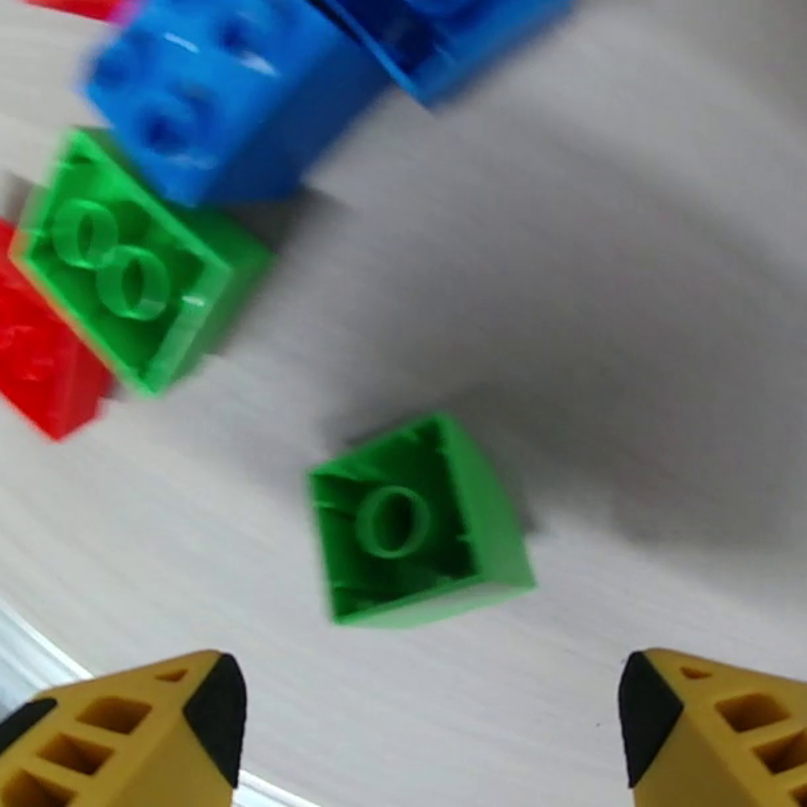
(1) Would pushing the larger green brick @ (133,278) toward the gripper mean moving it rightward in the camera's view?
Solution: yes
(2) Would a small pan to the right move the larger green brick @ (133,278) closer to the edge of the picture?
Solution: yes
(3) If the blue brick @ (220,105) were picked up and set down right beside the larger green brick @ (133,278), would it have moved mostly toward the camera or away from the camera?
Solution: away from the camera
